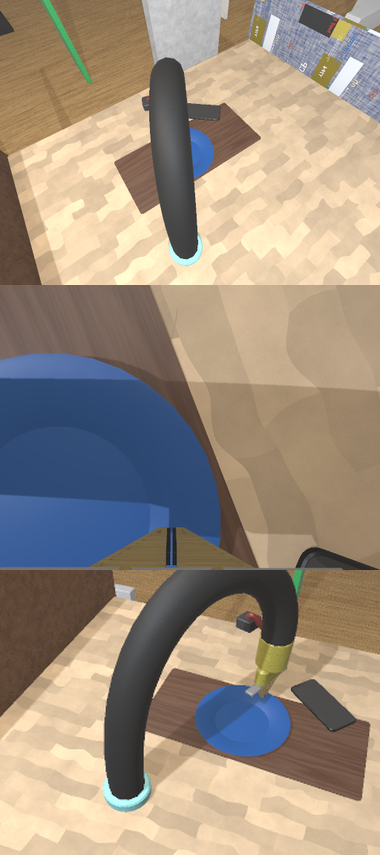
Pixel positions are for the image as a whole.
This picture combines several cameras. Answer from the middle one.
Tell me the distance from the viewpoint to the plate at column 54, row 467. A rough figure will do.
17cm

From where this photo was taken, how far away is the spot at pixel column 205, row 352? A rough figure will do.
17cm

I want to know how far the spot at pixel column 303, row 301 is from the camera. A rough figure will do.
17cm

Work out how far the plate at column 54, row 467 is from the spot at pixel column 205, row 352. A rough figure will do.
12cm

